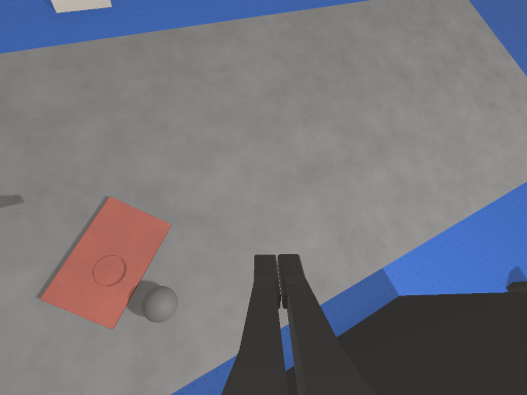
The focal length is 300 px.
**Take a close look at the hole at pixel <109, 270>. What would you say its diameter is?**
3.6 centimetres.

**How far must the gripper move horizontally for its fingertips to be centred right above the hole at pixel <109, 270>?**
13.1 centimetres.

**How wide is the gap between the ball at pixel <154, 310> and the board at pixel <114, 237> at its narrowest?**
1.7 centimetres.

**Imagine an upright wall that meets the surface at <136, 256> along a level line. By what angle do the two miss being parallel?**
90°.

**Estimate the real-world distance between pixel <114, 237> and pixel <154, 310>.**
10.6 centimetres.

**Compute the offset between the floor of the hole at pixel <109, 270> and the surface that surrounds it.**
0.4 centimetres.

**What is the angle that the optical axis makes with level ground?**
66°.

